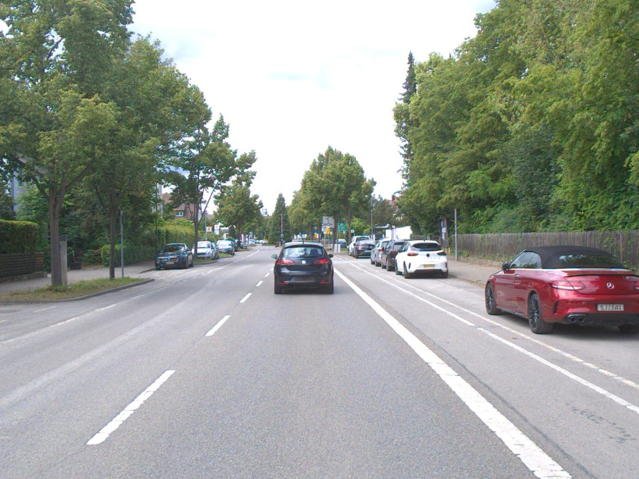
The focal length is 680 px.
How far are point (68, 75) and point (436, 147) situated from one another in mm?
26055

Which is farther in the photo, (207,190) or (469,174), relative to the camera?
(207,190)

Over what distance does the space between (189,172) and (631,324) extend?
4130 cm

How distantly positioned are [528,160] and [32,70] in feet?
60.2

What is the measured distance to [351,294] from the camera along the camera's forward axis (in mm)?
19214

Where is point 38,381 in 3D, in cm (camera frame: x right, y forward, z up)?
(-320, 775, -155)

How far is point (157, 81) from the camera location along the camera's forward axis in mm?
21225

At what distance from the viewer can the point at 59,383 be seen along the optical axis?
7.56 meters

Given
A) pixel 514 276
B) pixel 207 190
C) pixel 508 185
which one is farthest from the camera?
pixel 207 190

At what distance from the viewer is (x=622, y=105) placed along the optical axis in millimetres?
17578

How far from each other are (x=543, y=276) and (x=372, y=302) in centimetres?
604

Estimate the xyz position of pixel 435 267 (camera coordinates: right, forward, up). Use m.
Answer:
(4.51, 26.20, -1.06)

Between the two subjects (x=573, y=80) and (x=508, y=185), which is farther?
(x=508, y=185)

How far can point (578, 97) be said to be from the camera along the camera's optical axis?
60.2ft

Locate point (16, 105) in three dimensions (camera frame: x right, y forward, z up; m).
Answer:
(-8.19, 18.35, 3.44)

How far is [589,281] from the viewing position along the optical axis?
10599 mm

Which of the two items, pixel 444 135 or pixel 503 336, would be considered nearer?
pixel 503 336

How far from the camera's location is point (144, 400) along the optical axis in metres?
6.59

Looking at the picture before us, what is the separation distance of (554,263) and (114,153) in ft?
51.6

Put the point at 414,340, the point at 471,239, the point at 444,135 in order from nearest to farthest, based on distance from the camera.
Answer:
1. the point at 414,340
2. the point at 471,239
3. the point at 444,135

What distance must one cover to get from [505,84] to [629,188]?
4.51 metres

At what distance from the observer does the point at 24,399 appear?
691 cm

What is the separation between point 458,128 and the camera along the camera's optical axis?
4276 centimetres
